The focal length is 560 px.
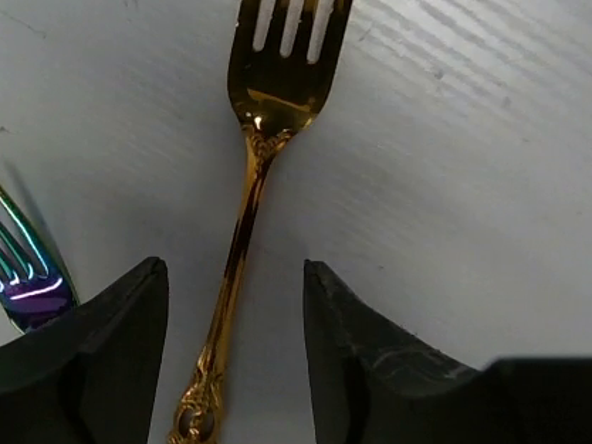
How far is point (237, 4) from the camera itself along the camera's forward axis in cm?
13.7

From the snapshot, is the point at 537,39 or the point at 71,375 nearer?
the point at 71,375

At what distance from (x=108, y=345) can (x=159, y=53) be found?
0.270 feet

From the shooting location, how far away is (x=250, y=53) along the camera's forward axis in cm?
13.9

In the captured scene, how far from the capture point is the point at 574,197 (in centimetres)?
15.4

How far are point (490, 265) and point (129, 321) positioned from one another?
105 mm

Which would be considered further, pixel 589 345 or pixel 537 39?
pixel 589 345

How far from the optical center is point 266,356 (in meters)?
0.170

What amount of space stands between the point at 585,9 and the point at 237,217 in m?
0.101

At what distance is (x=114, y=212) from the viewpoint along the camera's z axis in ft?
0.507

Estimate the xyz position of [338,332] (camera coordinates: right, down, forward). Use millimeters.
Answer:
(7, 19, 95)

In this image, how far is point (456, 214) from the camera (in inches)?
6.11

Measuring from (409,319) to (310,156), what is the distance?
2.23 inches

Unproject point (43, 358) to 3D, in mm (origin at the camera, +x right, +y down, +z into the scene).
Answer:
(-37, 20, 79)

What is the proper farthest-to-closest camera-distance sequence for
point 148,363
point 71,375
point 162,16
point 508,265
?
point 508,265 > point 162,16 > point 148,363 > point 71,375

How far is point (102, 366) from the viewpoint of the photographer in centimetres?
7.7

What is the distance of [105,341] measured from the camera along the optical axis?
0.088 metres

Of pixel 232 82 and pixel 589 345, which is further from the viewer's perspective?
pixel 589 345

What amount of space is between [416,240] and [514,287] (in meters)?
0.032

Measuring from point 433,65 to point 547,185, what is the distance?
0.147ft

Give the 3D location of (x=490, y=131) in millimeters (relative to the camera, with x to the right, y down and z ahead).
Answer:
(50, -24, 147)

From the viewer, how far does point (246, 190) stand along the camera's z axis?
0.493 feet

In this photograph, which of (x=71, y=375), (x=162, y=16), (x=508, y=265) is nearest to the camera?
(x=71, y=375)
